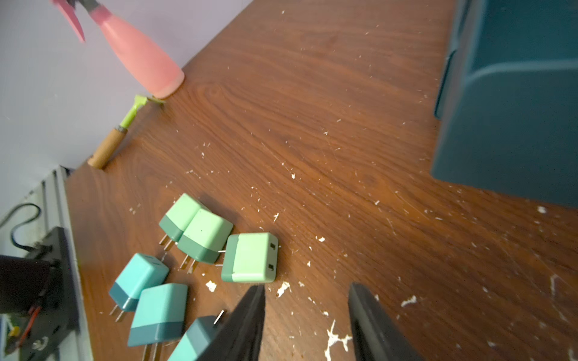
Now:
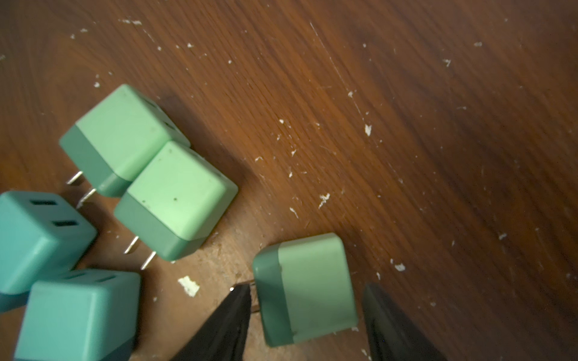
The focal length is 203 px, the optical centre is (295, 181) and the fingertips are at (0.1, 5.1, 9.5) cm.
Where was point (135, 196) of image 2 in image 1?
[185, 235]
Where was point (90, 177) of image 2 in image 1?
[169, 234]
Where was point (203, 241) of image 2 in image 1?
[217, 256]
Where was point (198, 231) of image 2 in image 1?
[212, 243]
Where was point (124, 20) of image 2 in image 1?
[186, 172]
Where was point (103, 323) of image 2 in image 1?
[169, 301]
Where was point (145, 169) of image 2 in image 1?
[190, 223]
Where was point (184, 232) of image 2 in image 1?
[205, 244]
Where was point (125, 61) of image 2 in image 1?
[186, 188]
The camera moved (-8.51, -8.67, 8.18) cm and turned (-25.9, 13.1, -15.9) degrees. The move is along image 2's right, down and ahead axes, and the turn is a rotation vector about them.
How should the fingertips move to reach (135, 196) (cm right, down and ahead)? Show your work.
In image 1: (185, 235)
Lens distortion: small
Without the rotation = (185, 235) rotated by (25.9, -13.1, 15.9) degrees = (113, 97)
Parallax in y = 97 - 196 = -99 px
Pixels from centre = 97 - 181 = -84 px
Depth = (focal length · move down - pixels from centre · move ahead) / parallax = (203 · (-8.67) - (-84) · 8.18) / (-99) = (-1760.01 - (-687.12)) / (-99) = -1072.89 / (-99) = 10.8 cm
Right of the camera = (x - centre x) · depth / focal length = (135 - 295) · 10.8 / 203 = -8.5 cm
Down from the camera = (y - centre y) · depth / focal length = (196 - 181) · 10.8 / 203 = 0.8 cm
From the fingertips = (right, down, depth) - fingertips = (-8.5, 0.8, 10.8) - (0.1, 5.1, 9.5) = (-8.6, -4.3, 1.3) cm
Between the fingers? no
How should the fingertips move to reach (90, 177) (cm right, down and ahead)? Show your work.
In image 1: (169, 234)
Lens distortion: small, but non-square pixels can throw off triangulation
Estimated depth ≈ 10.3 cm
Right of the camera = (x - centre x) · depth / focal length = (90 - 295) · 10.3 / 203 = -10.4 cm
Down from the camera = (y - centre y) · depth / focal length = (177 - 181) · 10.3 / 203 = -0.2 cm
From the fingertips = (right, down, depth) - fingertips = (-10.4, -0.2, 10.3) - (0.1, 5.1, 9.5) = (-10.5, -5.3, 0.8) cm
Between the fingers? no
